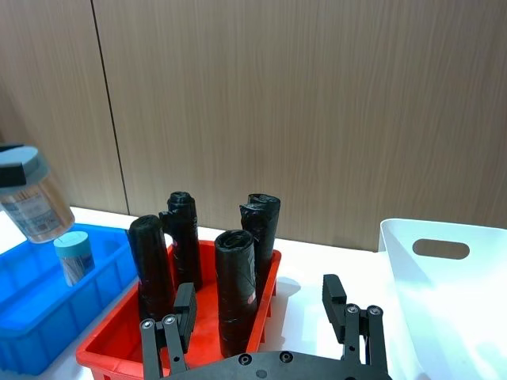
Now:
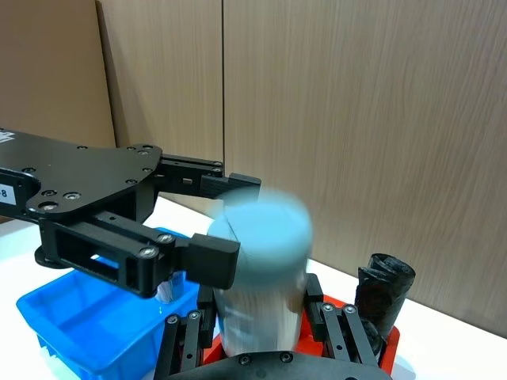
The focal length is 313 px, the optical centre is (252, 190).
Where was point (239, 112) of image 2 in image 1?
[127, 106]
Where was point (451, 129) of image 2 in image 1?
[296, 98]
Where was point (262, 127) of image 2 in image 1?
[150, 117]
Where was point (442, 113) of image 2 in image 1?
[288, 87]
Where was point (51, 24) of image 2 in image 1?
out of view
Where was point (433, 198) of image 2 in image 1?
[295, 154]
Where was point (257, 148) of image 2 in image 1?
[149, 137]
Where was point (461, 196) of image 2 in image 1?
[312, 149]
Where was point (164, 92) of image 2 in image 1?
[45, 95]
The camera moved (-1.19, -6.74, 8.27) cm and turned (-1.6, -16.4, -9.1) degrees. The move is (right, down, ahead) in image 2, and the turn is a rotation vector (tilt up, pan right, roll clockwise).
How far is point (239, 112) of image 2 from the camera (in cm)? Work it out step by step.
Same point in image 1: (127, 106)
Lens distortion: small
Without the rotation = (127, 106) rotated by (1.6, 16.4, 9.1) degrees = (236, 91)
Parallax in y = 91 − 112 = -21 px
Pixels from centre = 91 − 190 = -99 px
Depth = (focal length × move down − pixels from centre × move ahead) ÷ parallax = (313 × (-6.74) − (-99) × 8.27) ÷ (-21) = (-2109.62 − (-818.73)) ÷ (-21) = -1290.89 ÷ (-21) = 61.5 cm
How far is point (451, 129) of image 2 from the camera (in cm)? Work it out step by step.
Same point in image 1: (296, 98)
Lens distortion: small
Without the rotation = (296, 98) rotated by (1.6, 16.4, 9.1) degrees = (411, 96)
Parallax in x = 411 − 451 = -40 px
Pixels from centre = 411 − 252 = 159 px
Depth = (focal length × move right − pixels from centre × move ahead) ÷ parallax = (313 × (-1.19) − 159 × 8.27) ÷ (-40) = (-372.47 − 1314.93) ÷ (-40) = -1687.4 ÷ (-40) = 42.2 cm
